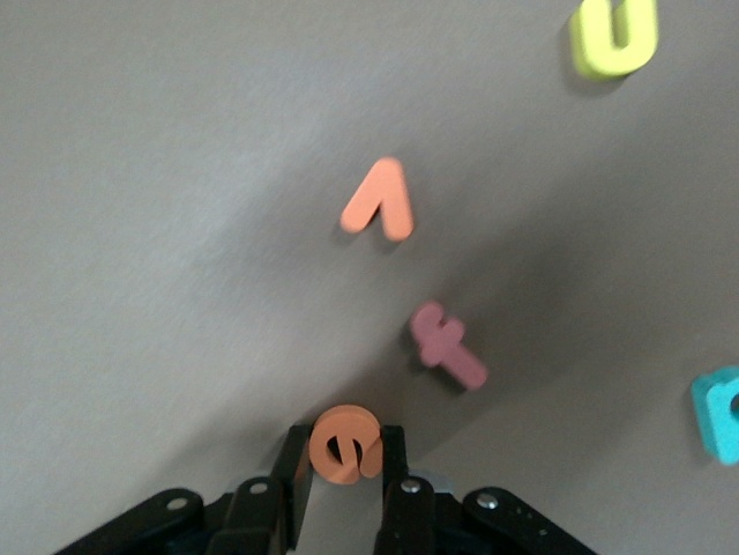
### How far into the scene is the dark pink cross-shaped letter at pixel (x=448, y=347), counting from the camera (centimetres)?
about 14.9 centimetres

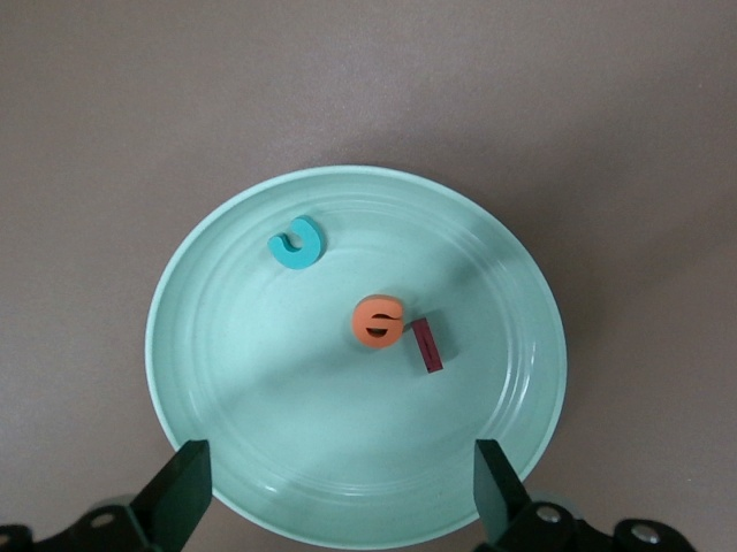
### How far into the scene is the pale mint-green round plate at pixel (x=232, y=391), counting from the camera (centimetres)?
about 23.2 centimetres

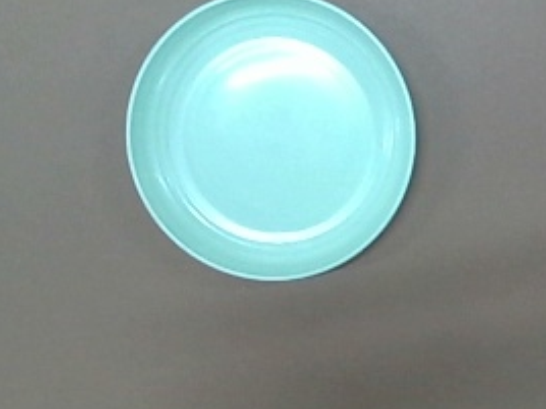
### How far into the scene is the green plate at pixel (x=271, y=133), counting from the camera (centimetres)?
about 55.9 centimetres

